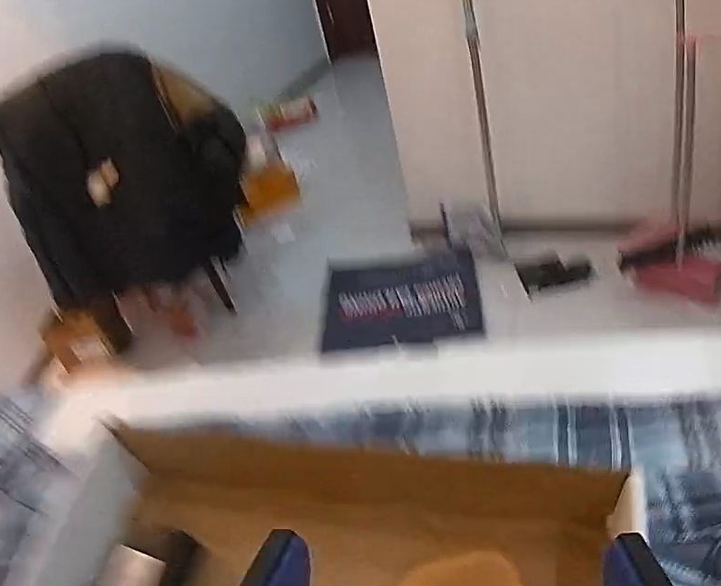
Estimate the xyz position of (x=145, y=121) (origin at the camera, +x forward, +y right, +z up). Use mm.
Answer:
(1231, -512, 416)

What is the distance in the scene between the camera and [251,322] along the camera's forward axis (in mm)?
1663

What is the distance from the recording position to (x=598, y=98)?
1304 millimetres

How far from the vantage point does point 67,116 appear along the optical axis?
119.1 cm

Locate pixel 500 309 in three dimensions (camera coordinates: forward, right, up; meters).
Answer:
(1.419, 0.356, -0.040)

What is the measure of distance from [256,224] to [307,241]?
1.076 ft

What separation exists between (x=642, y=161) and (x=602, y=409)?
1362 mm

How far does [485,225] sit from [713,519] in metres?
1.485

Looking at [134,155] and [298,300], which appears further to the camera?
[298,300]

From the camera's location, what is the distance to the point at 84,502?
0.752 ft

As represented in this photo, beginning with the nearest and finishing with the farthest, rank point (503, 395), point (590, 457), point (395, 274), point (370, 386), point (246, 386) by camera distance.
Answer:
1. point (590, 457)
2. point (503, 395)
3. point (370, 386)
4. point (246, 386)
5. point (395, 274)

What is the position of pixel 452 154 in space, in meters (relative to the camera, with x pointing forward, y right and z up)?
(1.549, 0.246, 0.394)

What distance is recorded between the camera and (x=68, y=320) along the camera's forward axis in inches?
64.46

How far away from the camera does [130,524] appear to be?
0.245m

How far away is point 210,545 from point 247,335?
4.637ft

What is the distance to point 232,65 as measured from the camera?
3.003 m

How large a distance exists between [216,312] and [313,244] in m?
0.409

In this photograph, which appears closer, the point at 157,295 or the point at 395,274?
the point at 395,274

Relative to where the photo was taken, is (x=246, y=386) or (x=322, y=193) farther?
(x=322, y=193)

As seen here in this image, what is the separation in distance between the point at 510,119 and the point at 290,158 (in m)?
1.441

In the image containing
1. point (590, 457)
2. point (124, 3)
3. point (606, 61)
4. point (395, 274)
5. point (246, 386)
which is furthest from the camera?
point (124, 3)

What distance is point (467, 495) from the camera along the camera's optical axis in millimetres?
199

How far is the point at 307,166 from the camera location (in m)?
2.512
